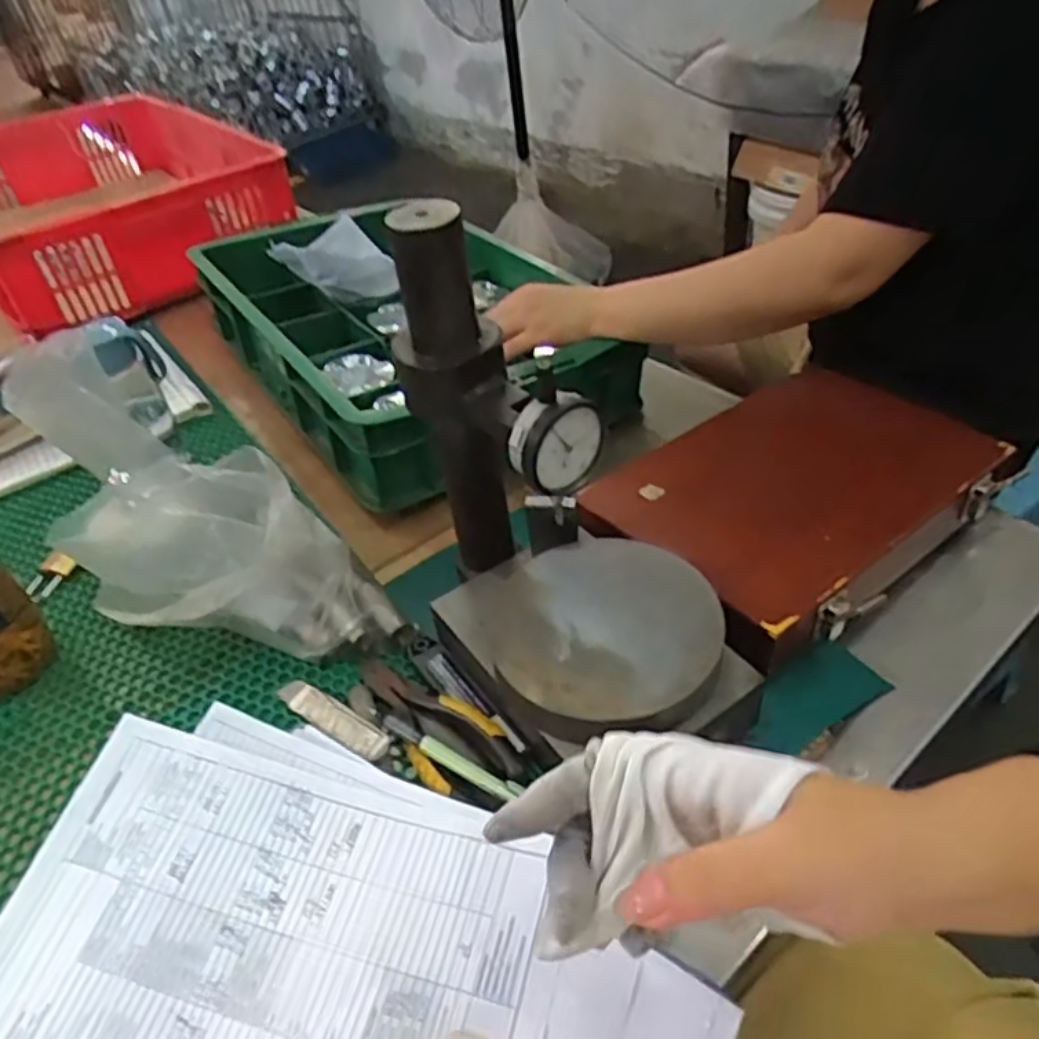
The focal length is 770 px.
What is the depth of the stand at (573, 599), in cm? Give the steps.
Opposite edges: (385, 214), (706, 708)
True size ≈ 33.9 cm
Size in the image = √((706 - 385)² + (708 - 214)²) = 589 px
Depth = focal length · true size / size in the image = 770 · 33.9 / 589 = 44.3 cm
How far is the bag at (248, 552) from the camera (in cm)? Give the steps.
Opposite edges: (48, 536), (404, 623)
True size ≈ 25.2 cm
Size in the image = √((404 - 48)² + (623 - 536)²) = 366 px
Depth = focal length · true size / size in the image = 770 · 25.2 / 366 = 53.0 cm
